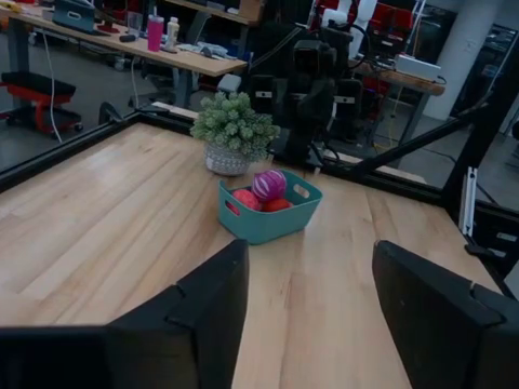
The purple-and-pink striped ball seen at 268,185 lies roughly 16 inches from the fingertips.
To be level with the tupperware seen at 258,225, the gripper must still advance 13 inches.
Measured against the claw, the tupperware seen at 258,225 lies left.
